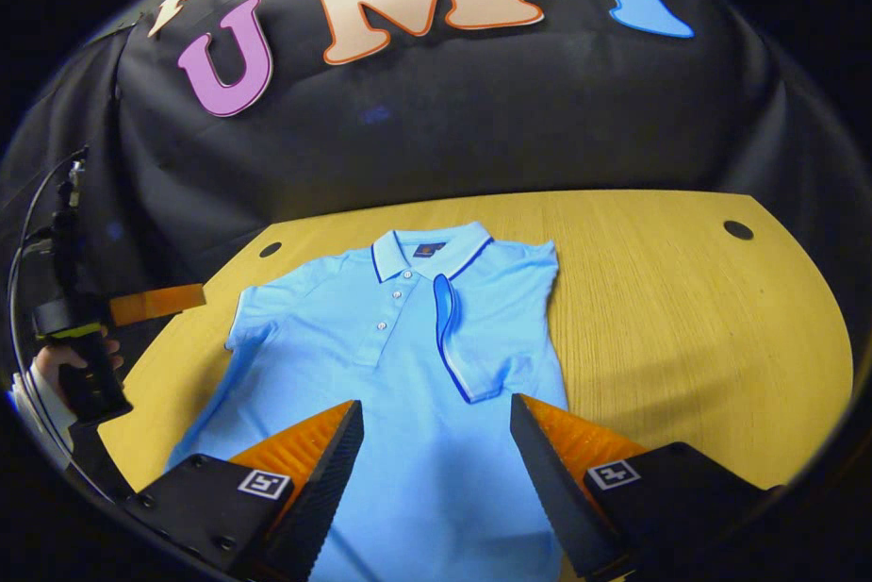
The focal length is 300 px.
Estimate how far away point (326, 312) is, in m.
0.346
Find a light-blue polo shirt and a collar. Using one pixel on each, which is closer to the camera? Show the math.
Light-blue polo shirt: at (401, 324), depth: about 30.2 cm
Collar: at (464, 239), depth: about 39.5 cm
Depths: 30.2 < 39.5
Answer: light-blue polo shirt
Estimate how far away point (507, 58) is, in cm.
32.7
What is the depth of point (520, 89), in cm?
36.0
